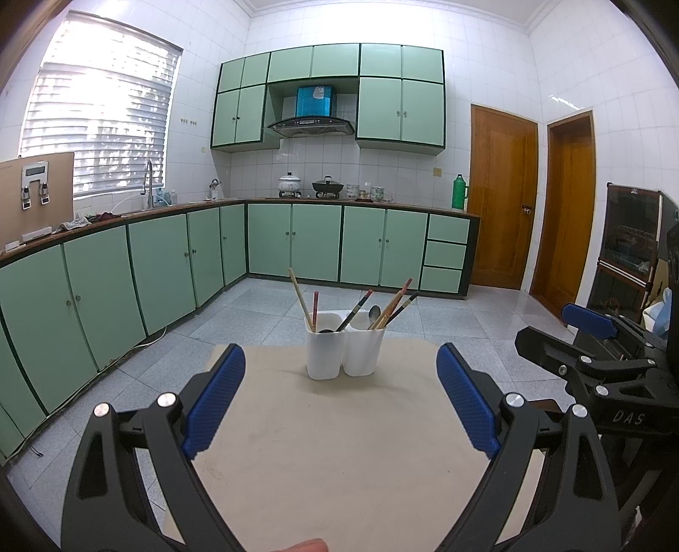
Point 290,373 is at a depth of 0.506 m.
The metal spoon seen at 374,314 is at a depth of 0.522 m.
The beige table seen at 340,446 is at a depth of 0.343 m.
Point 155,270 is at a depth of 1.267 m.
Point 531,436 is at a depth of 0.057 m.
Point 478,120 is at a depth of 2.167 m.
